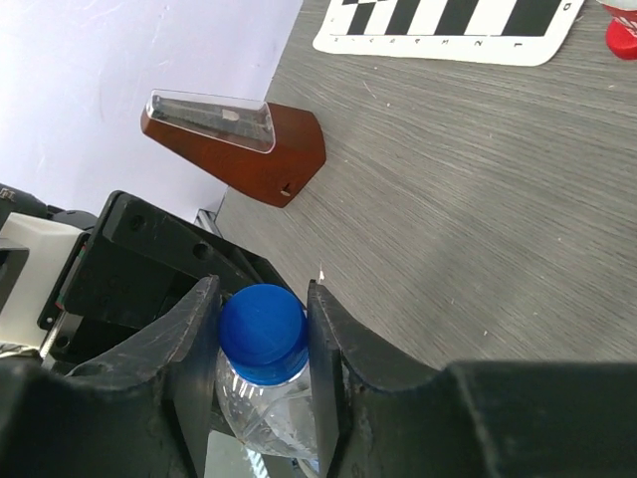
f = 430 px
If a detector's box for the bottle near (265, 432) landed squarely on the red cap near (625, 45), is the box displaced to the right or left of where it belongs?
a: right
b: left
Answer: a
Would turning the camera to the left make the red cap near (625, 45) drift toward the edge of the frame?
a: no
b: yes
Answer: b
